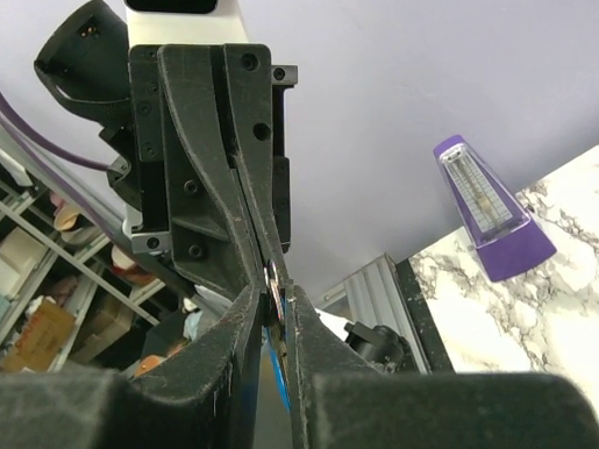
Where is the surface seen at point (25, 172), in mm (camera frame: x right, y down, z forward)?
(-1252, -236, 2052)

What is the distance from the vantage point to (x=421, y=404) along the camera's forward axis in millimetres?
33

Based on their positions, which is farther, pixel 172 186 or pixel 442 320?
pixel 442 320

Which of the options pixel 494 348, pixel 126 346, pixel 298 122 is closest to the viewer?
pixel 494 348

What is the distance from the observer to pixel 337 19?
607mm

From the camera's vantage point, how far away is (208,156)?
0.181 meters

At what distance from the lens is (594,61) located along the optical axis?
65.9 centimetres

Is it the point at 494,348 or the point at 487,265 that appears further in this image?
the point at 487,265

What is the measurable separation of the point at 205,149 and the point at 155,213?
57 millimetres

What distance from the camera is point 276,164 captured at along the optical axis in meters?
0.220

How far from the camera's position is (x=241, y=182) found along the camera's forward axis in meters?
0.179

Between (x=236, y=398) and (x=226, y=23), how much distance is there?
183 millimetres

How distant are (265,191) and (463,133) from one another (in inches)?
23.79

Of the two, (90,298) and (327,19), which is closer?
(327,19)

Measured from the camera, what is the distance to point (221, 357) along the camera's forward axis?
0.088 meters

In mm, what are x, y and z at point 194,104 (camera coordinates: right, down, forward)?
(-43, -49, 188)

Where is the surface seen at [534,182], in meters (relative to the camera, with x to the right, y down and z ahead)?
(0.372, -0.067, 0.727)

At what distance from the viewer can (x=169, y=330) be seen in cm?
251.2

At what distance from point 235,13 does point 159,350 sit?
8.029ft

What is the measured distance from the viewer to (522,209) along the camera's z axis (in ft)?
1.958

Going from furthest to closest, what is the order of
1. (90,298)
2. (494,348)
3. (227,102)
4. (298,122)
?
(90,298) → (298,122) → (494,348) → (227,102)

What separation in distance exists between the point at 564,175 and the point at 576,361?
30.9 cm

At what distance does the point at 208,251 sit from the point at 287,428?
561mm
